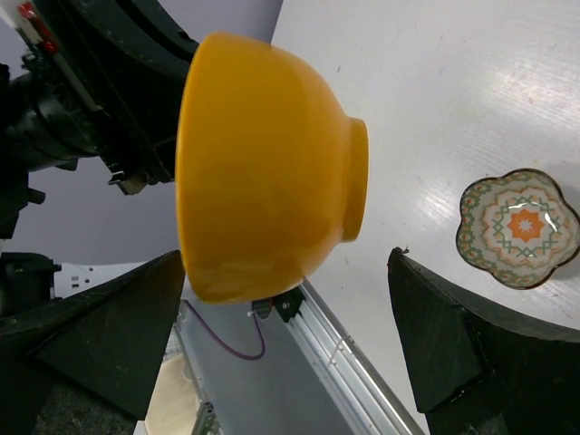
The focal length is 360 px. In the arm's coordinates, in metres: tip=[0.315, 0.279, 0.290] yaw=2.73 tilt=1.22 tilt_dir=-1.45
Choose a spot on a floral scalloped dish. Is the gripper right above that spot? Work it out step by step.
Floral scalloped dish: pixel (518, 233)
Spot straight below the gripper: (545, 249)
Error right in the picture ≈ -0.022 m
Error up in the picture ≈ 0.015 m
Picture right, in the arm's axes = (cos(yaw), sin(yaw)) = (cos(2.73), sin(2.73)) = (-0.916, 0.400)
Picture up, in the arm's axes = (-sin(yaw), cos(yaw)) = (-0.400, -0.916)
Move = error right · picture right + error up · picture up = -0.022 · (-0.916, 0.400) + 0.015 · (-0.400, -0.916) = (0.014, -0.023) m
Target = tip + move = (0.315, 0.279) + (0.014, -0.023) = (0.329, 0.256) m
Distance to move = √(0.014² + (-0.023)²) = 0.027 m
Lined up (within 0.02 m)? 0.027 ≥ 0.02, so no
